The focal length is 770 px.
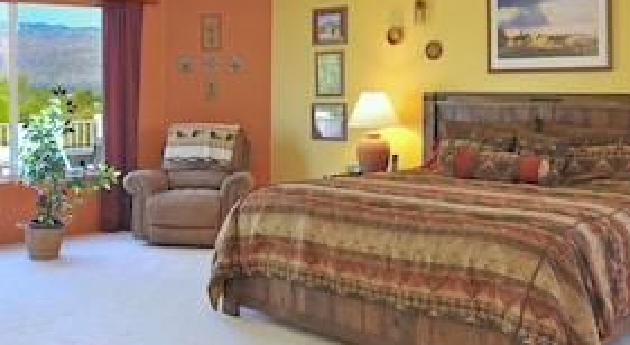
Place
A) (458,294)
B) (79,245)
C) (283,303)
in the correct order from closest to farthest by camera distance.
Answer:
1. (458,294)
2. (283,303)
3. (79,245)

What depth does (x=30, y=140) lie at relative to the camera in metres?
5.97

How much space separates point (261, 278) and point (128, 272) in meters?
1.54

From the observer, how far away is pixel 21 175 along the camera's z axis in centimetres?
636

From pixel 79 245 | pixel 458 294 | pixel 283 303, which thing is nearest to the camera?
pixel 458 294

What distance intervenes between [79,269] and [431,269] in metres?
2.99

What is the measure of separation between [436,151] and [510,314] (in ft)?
9.27

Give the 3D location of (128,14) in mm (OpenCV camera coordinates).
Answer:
(-1699, -1441, 6901)

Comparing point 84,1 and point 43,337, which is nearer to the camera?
point 43,337

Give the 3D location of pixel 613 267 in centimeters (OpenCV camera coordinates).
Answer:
(131, 42, 352)

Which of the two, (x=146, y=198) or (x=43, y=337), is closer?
(x=43, y=337)

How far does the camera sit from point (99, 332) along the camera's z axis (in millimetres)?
4049

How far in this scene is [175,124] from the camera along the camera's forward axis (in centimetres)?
717

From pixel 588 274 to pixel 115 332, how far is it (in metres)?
2.36

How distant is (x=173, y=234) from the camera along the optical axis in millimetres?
6290

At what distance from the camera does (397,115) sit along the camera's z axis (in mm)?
6383

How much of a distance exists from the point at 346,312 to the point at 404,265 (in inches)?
18.0

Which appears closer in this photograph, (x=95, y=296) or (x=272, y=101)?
(x=95, y=296)

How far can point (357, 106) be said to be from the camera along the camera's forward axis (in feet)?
20.8

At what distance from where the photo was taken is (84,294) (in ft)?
15.7

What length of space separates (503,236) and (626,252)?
75 centimetres

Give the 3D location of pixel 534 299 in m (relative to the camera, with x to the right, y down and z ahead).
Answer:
(0.87, 0.50, 3.14)

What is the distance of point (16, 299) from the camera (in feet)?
15.3
